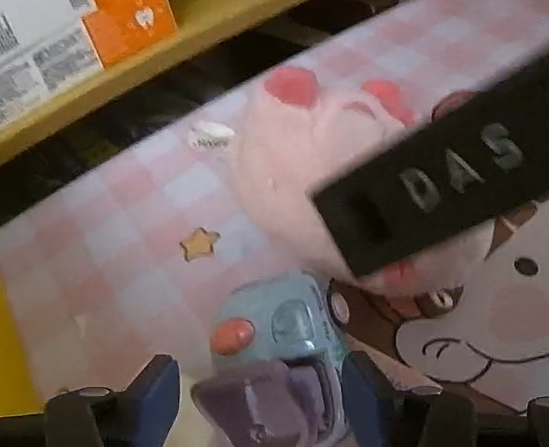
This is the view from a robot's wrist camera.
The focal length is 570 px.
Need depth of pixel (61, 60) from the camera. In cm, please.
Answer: 33.1 centimeters
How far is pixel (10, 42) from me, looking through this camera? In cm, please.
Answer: 30.5 centimeters
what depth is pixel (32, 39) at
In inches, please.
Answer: 12.3 inches
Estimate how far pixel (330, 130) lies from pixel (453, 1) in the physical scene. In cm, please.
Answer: 26.0 centimeters
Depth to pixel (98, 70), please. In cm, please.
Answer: 34.8 centimeters
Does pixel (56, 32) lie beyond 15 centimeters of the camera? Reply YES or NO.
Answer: YES
